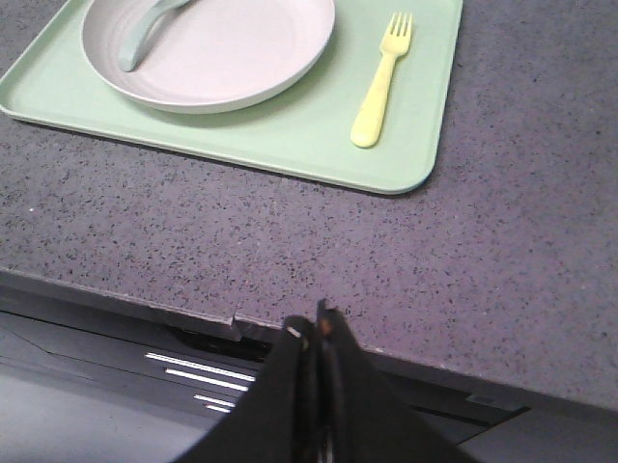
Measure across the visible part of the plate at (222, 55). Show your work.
Real span ~ 19.7 cm
Edges: (86, 56), (319, 56)
Span in the image = 319 - 86 = 233 px
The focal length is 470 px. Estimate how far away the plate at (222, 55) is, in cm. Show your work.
Distance = focal length * real span / span in the image = 470 * 19.7 / 233 = 39.7 cm
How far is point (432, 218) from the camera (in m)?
0.345
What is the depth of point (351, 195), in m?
0.358
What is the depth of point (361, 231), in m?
0.341
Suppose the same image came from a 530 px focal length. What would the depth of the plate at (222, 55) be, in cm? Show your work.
Distance = focal length * real span / span in the image = 530 * 19.7 / 233 = 44.8 cm
